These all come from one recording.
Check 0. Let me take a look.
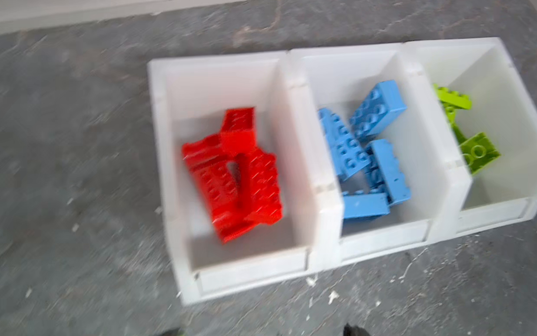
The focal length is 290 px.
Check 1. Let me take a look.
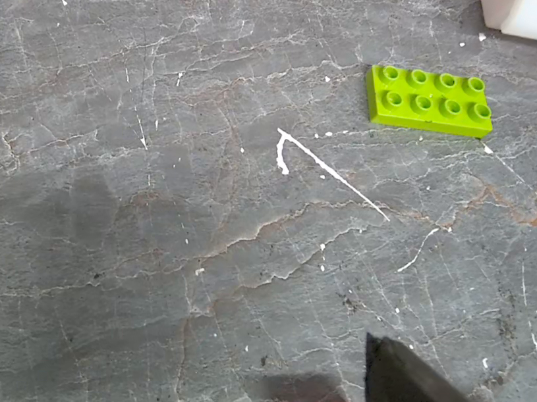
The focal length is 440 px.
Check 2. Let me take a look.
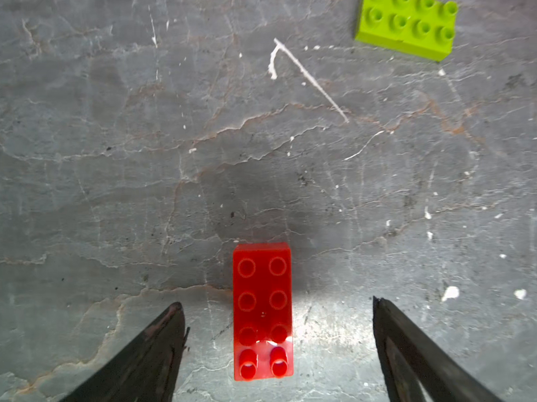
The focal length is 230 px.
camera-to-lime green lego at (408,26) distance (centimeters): 13.6
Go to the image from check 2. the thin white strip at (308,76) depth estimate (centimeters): 14.4
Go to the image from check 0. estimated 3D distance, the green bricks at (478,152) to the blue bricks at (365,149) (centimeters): 12.7
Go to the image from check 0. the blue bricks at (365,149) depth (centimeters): 31.9
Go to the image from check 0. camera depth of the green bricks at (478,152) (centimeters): 32.8
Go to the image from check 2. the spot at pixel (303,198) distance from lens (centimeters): 14.4
